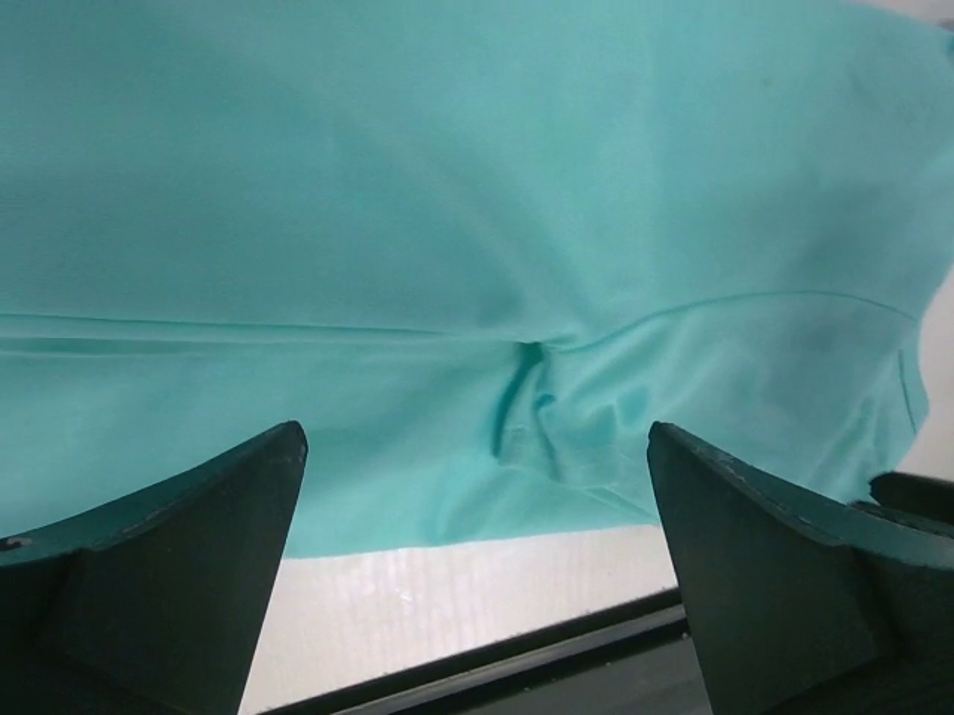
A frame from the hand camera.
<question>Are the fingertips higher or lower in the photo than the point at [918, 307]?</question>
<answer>lower</answer>
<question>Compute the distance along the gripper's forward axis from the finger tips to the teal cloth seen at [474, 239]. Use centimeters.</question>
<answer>6.7 cm</answer>
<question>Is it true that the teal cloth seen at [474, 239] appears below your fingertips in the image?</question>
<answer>no</answer>
